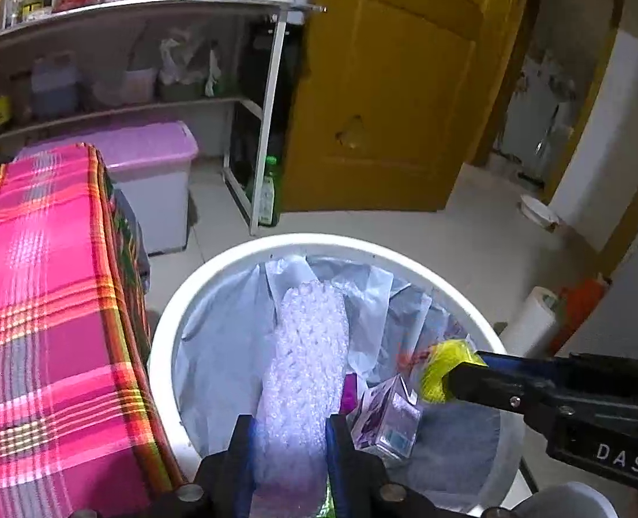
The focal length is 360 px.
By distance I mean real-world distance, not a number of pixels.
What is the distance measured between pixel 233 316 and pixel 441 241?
128.6cm

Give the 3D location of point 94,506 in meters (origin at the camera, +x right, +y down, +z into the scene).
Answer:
(-0.080, 0.084, 0.084)

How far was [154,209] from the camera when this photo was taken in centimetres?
86.1

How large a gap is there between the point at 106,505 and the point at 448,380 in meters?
0.163

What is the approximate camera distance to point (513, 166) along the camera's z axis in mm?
2783

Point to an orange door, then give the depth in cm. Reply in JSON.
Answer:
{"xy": [391, 73], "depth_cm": 108.7}

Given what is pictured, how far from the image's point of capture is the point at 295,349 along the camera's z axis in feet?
0.446

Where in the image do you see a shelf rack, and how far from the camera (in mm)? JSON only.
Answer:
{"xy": [97, 73], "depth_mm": 887}

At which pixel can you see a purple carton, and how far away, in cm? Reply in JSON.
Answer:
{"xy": [388, 419], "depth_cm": 25.1}

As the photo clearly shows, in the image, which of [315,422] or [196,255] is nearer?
[315,422]

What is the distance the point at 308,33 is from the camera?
2.950ft

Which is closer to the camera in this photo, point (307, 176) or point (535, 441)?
point (535, 441)

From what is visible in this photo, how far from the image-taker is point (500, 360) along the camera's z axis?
169mm

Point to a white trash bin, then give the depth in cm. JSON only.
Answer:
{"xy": [184, 298], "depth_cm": 20.7}

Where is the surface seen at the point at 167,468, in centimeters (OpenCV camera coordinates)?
(-5.8, 7.8, 10.9)

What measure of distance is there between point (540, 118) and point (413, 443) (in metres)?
3.495

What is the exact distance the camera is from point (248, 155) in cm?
120.3

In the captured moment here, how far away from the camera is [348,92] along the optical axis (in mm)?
1078

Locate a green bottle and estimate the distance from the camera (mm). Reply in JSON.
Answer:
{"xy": [267, 194], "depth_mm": 1108}

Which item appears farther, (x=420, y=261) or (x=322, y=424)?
(x=420, y=261)

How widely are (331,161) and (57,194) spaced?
3.435ft

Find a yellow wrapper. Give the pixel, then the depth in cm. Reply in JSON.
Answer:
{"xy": [443, 365], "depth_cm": 16.4}

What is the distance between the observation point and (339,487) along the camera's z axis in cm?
7.6
